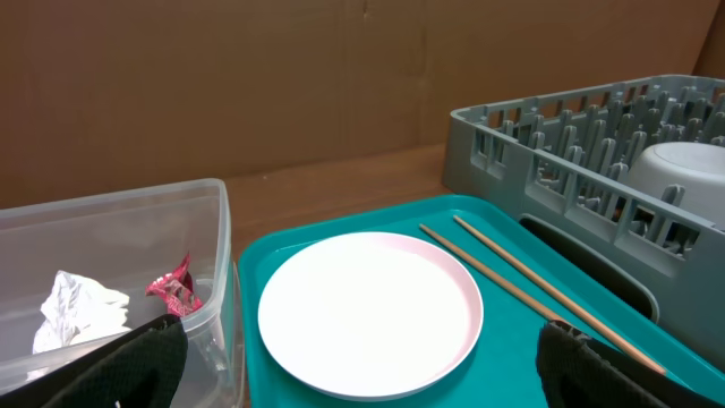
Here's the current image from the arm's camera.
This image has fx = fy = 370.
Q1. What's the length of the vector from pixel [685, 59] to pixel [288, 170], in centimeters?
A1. ~86.4 cm

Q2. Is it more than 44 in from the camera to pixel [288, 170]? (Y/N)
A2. N

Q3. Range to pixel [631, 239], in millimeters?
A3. ~302 mm

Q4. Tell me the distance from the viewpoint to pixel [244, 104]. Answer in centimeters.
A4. ~54.7 cm

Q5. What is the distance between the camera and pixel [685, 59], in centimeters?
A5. ~77.4 cm

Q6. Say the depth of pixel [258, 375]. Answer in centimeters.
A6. ~26.5 cm

